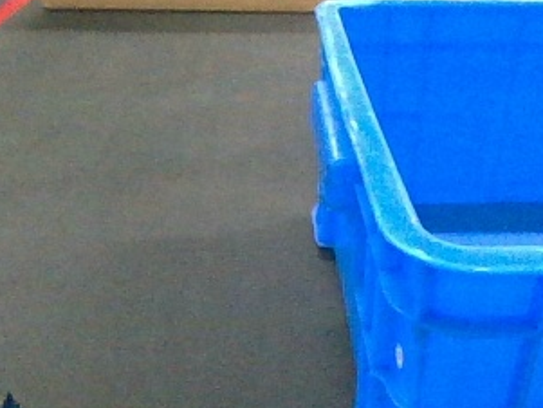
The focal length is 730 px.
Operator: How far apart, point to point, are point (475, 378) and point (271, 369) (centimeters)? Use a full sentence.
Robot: Measured in 3D, the distance from point (475, 378) to point (271, 369) is 19 cm.
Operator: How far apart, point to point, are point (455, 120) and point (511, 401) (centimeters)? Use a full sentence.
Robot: Measured in 3D, the distance from point (455, 120) to point (511, 401) is 32 cm.
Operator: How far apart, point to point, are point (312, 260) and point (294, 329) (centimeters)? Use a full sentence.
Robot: Measured in 3D, the distance from point (312, 260) to point (294, 329) is 8 cm.
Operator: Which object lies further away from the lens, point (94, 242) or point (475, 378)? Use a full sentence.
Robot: Comparing point (475, 378) and point (94, 242), the more distant object is point (94, 242).
